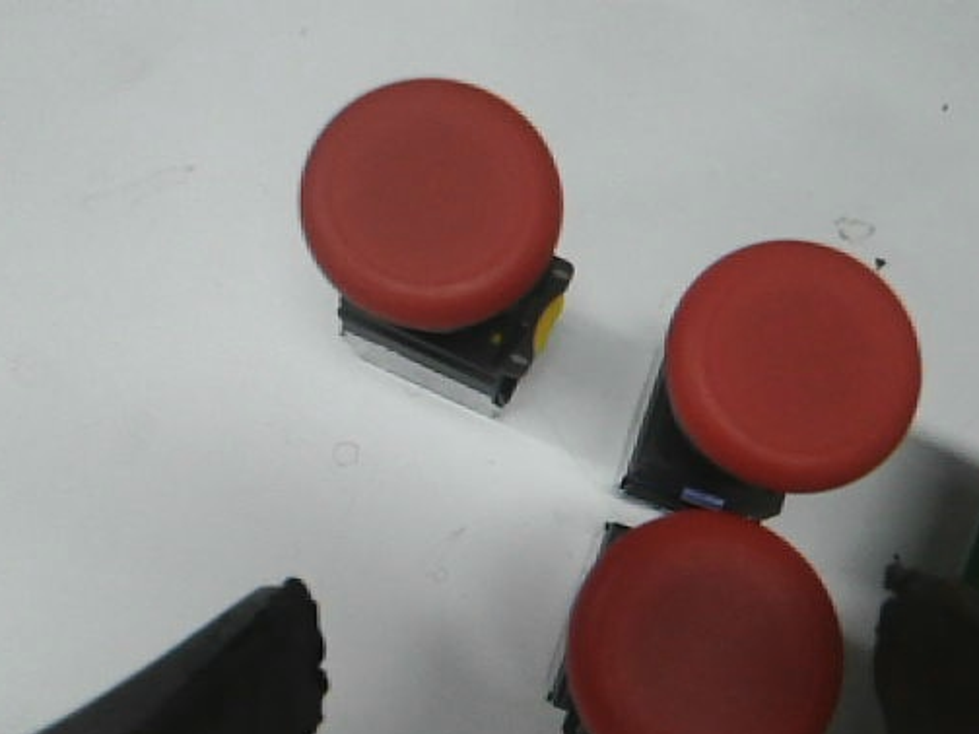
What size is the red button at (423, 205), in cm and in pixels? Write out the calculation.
Real size ≈ 3.7 cm
Edge pixels: (302, 205), (560, 205)
Size in pixels = 560 - 302 = 258 px
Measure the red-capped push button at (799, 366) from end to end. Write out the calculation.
Real size ≈ 3.8 cm
Edge pixels: (665, 366), (919, 366)
Size in pixels = 919 - 665 = 254 px
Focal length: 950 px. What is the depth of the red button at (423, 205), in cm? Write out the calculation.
Depth = focal length * real size / size in pixels = 950 * 3.7 / 258 = 13.6 cm
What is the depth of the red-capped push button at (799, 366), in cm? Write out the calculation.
Depth = focal length * real size / size in pixels = 950 * 3.8 / 254 = 14.2 cm
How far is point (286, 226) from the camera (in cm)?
21.3
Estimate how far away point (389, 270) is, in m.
0.136
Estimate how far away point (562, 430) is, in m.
0.210
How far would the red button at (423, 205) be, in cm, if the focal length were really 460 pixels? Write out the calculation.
Depth = focal length * real size / size in pixels = 460 * 3.7 / 258 = 6.6 cm
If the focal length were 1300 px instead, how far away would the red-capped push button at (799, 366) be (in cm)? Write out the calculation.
Depth = focal length * real size / size in pixels = 1300 * 3.8 / 254 = 19.4 cm
